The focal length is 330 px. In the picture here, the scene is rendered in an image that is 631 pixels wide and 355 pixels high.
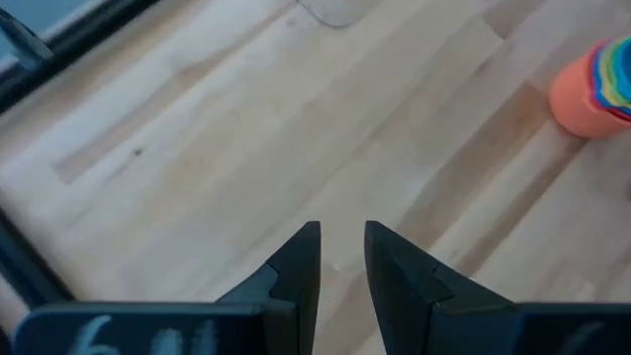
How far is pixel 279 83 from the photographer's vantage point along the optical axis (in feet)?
1.059

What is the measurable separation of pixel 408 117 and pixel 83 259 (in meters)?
0.323

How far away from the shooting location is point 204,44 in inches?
12.86

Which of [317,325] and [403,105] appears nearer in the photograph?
[317,325]

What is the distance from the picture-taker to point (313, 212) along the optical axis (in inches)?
11.74

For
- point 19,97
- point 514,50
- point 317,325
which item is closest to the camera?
point 317,325

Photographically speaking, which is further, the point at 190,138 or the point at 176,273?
the point at 190,138

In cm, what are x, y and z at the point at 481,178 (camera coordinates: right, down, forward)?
(16.1, 0.1, 31.4)

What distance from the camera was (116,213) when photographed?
28.8cm

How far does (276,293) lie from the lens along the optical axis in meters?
0.061

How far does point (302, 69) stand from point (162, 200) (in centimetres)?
18.3

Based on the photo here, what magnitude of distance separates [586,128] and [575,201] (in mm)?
70

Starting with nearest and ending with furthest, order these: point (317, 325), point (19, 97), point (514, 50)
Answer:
point (317, 325)
point (19, 97)
point (514, 50)

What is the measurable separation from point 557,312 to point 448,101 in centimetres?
32.6

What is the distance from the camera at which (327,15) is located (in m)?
0.341

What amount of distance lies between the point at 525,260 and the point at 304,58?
0.286 m

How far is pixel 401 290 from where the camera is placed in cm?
7.3

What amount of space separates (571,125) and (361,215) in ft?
0.737

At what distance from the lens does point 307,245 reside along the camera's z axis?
3.34 inches

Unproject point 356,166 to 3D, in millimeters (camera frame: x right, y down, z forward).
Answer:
(39, -10, 309)

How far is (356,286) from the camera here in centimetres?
28.7

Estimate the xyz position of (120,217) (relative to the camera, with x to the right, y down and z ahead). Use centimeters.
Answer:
(-17.3, 3.5, 28.8)

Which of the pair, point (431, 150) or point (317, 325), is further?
point (431, 150)
